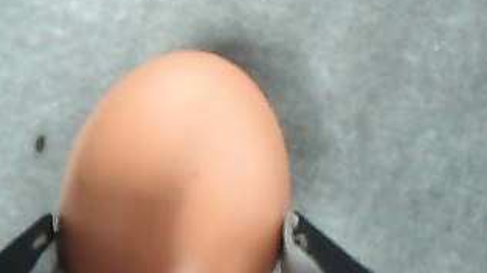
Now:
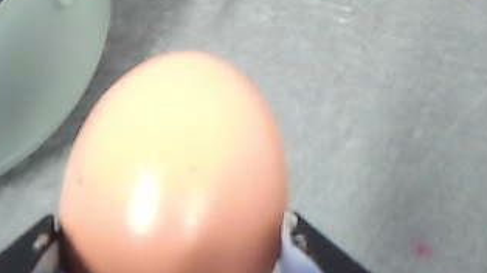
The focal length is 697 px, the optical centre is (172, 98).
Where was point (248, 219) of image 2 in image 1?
moved
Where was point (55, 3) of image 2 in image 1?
out of view
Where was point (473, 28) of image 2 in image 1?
out of view
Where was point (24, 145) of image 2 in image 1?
out of view
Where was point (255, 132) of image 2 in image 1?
moved
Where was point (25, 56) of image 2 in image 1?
out of view
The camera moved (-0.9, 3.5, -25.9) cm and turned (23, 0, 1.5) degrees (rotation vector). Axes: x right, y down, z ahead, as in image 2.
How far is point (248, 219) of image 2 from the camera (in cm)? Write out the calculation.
In image 1: it moved, so can't triangulate
Depth ≈ 11.7 cm
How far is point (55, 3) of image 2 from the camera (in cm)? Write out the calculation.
In image 1: out of view, so can't triangulate
Depth ≈ 33.5 cm
